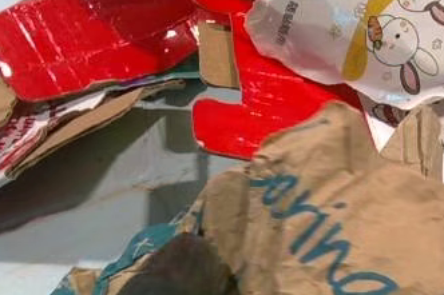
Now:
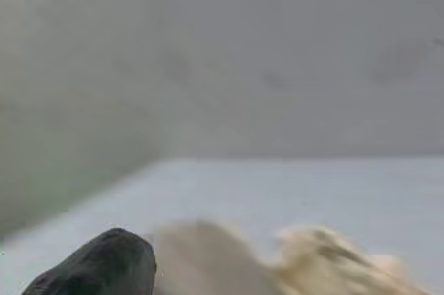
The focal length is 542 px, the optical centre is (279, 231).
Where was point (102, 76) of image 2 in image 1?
out of view
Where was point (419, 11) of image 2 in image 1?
out of view
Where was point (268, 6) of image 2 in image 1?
out of view
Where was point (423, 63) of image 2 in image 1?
out of view
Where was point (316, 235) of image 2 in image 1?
out of view
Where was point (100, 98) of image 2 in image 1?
out of view
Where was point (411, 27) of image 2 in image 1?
out of view
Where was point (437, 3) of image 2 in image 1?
out of view
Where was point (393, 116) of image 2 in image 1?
out of view
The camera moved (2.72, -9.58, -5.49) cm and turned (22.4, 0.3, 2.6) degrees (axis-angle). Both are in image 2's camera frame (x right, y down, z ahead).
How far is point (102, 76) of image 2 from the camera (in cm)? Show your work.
Same point in image 1: out of view, so can't triangulate
Estimated depth ≈ 92.1 cm
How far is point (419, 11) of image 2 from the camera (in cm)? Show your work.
Same point in image 1: out of view, so can't triangulate
Estimated depth ≈ 83.6 cm
